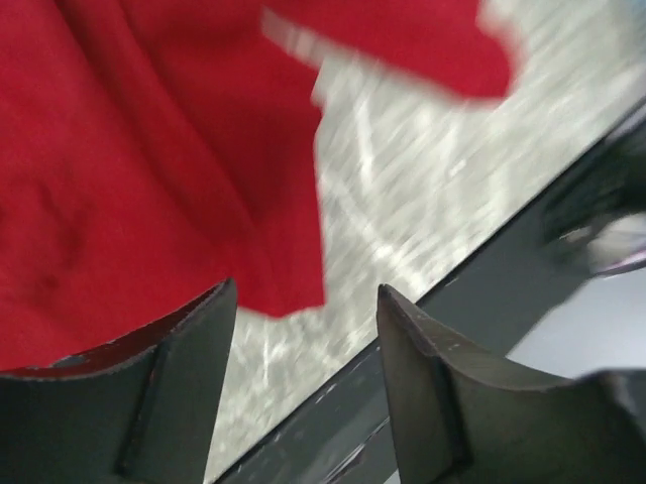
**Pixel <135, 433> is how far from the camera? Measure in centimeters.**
Roughly 7.0 cm.

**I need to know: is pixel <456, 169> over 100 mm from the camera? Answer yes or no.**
yes

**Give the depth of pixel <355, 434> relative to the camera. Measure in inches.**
The depth is 12.4 in.

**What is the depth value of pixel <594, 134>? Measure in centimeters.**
About 37.1 cm from the camera.

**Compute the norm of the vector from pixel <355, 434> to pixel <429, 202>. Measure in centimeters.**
Estimated: 19.3 cm.

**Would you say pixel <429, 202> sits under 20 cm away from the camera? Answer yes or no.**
no

